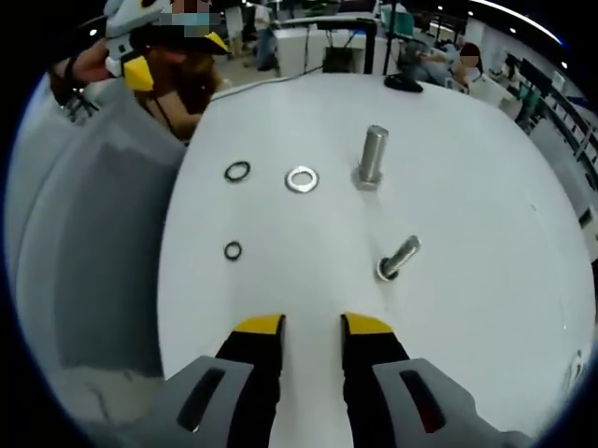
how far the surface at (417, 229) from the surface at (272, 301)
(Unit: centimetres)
15.0 cm
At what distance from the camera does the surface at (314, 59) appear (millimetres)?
1449 mm
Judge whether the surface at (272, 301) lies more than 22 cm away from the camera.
no
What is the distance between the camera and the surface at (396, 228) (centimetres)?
17.5 cm
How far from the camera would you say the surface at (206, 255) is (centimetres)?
17.2 cm
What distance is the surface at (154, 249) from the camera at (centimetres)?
20.0 cm
